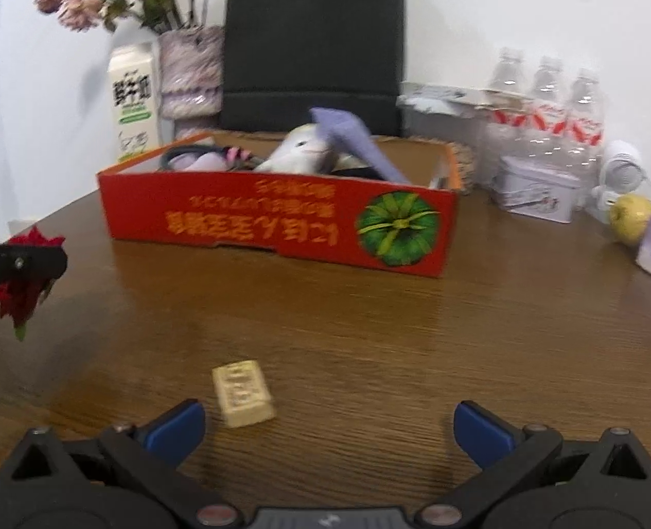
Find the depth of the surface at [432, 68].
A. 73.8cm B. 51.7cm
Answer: B.
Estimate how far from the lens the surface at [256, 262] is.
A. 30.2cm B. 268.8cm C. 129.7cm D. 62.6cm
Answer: A.
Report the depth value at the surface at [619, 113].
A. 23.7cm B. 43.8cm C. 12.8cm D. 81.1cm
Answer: B.
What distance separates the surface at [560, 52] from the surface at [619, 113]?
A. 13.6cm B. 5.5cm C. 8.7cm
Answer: A.
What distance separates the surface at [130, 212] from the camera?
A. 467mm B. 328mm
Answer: B.
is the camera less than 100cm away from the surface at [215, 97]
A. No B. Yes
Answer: B.
